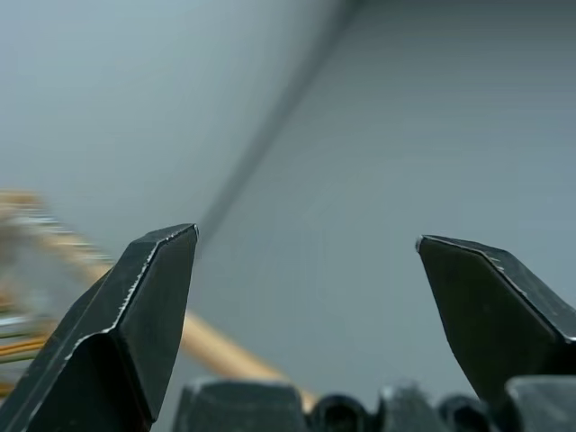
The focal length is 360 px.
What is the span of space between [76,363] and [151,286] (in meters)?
0.02

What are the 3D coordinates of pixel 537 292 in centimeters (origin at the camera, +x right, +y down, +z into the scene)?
(4.7, 1.4, 6.5)

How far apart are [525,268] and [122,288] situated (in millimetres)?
79

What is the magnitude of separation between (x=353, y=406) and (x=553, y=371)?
3.4cm

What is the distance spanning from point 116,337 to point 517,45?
1106 mm

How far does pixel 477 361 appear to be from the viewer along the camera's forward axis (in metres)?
0.08

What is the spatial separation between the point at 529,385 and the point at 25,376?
0.08 meters

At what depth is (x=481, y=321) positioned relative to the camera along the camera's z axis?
7.4 centimetres

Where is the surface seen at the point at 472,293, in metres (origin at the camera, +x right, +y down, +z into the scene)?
(0.041, 0.017, 0.078)

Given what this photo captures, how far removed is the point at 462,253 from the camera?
83 millimetres

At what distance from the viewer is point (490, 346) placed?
0.236 feet

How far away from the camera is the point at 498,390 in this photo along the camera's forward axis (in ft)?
0.23

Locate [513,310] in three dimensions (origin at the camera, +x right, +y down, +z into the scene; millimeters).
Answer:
(43, 18, 66)

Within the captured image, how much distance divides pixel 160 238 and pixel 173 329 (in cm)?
2.1

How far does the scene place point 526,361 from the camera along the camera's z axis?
6.3 cm

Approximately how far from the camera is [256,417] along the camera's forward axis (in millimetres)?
53

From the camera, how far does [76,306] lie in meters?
0.06

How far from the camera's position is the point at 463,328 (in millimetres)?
81
